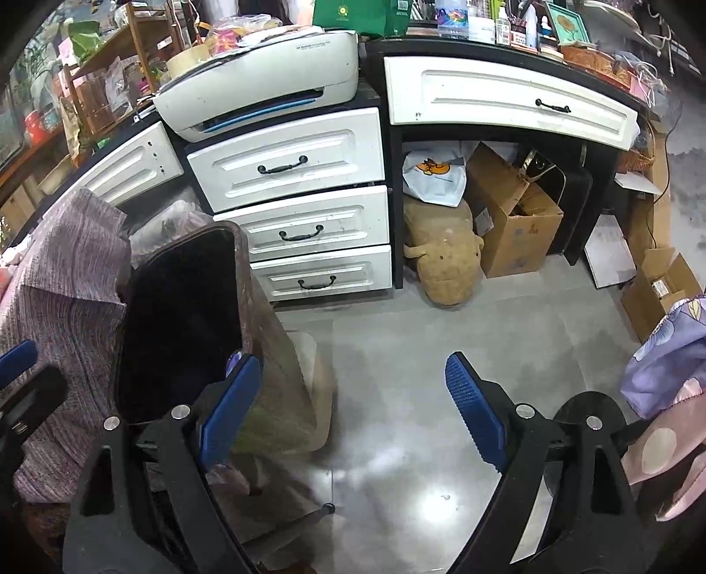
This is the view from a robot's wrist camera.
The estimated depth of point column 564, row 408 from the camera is 55.1 centimetres.
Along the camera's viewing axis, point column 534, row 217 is 67.4 centimetres out.
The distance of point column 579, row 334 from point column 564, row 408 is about 28.1 centimetres.
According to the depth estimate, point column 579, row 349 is 65.3 centimetres from the camera.
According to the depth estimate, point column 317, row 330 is 85.4 centimetres from the camera.
